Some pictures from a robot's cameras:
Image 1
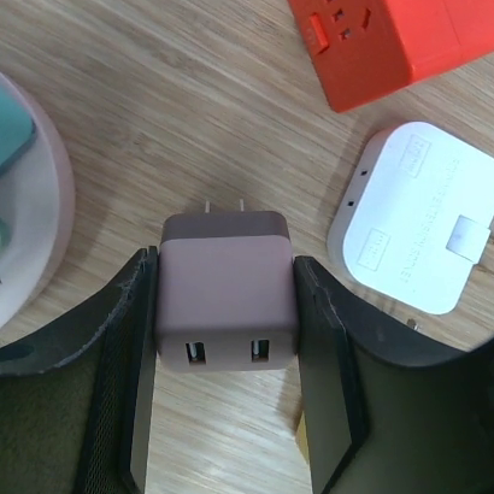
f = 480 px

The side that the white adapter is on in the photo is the right.
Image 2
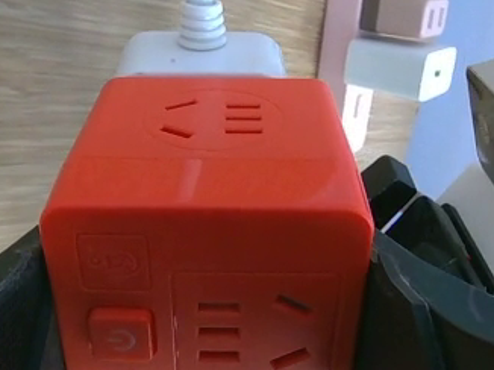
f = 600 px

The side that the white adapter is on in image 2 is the right.
